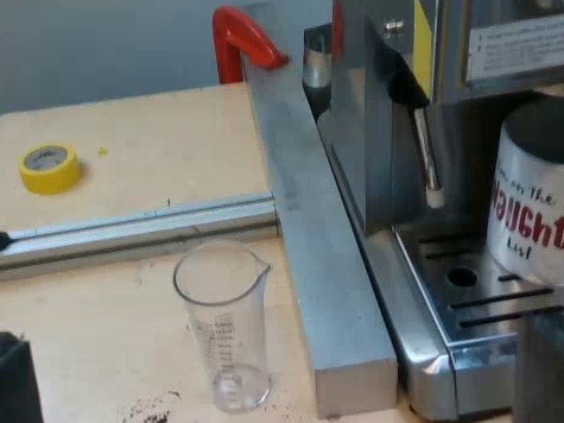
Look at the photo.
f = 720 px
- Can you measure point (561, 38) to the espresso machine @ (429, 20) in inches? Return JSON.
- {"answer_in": 2.3}
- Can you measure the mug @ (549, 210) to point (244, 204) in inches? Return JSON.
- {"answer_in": 10.3}
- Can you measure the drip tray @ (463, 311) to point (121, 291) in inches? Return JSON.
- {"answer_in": 10.7}
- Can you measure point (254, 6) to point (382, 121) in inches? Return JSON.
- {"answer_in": 18.2}
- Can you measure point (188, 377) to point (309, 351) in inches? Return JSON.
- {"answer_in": 4.0}
